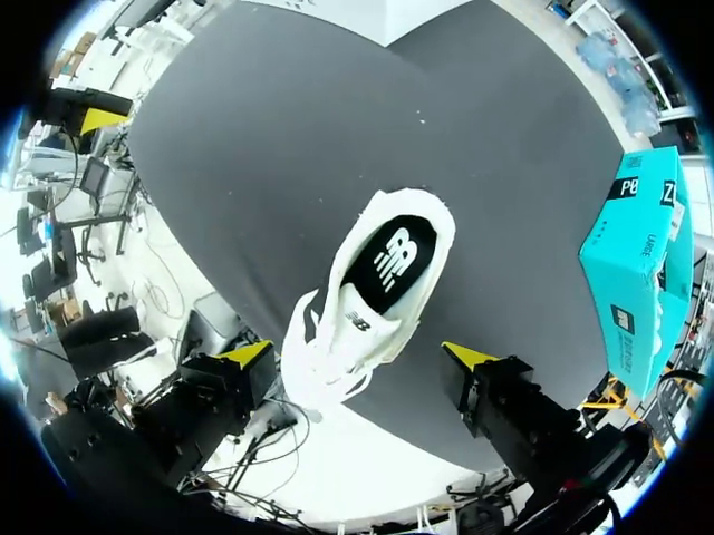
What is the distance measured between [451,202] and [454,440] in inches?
16.10

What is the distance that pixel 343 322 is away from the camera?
18.7cm

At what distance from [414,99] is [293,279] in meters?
0.267

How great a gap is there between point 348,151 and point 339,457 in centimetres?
186.1

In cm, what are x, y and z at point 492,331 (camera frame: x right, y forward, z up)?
(18.0, 27.2, -9.3)

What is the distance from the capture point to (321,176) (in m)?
0.258

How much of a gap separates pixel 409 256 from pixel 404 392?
0.211 meters

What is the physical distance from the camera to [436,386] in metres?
0.294

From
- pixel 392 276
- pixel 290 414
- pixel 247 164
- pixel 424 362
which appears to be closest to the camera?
pixel 392 276

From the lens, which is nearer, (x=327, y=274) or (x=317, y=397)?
(x=317, y=397)

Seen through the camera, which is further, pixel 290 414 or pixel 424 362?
pixel 290 414

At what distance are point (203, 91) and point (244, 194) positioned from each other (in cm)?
22.2

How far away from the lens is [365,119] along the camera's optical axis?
9.48 inches

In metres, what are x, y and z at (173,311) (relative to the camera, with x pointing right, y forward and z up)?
(-1.242, 1.201, -0.327)

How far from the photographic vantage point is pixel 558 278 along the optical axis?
250mm

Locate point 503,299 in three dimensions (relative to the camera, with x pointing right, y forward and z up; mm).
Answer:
(188, 264, -47)

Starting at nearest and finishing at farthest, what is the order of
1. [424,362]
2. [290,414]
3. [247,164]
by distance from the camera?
[247,164]
[424,362]
[290,414]

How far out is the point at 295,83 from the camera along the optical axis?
0.777 ft

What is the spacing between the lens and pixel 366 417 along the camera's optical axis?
31.5cm

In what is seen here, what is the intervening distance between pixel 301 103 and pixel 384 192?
0.159 m

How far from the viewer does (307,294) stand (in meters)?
0.280

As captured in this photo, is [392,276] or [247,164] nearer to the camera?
[392,276]

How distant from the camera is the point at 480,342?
10.89 inches
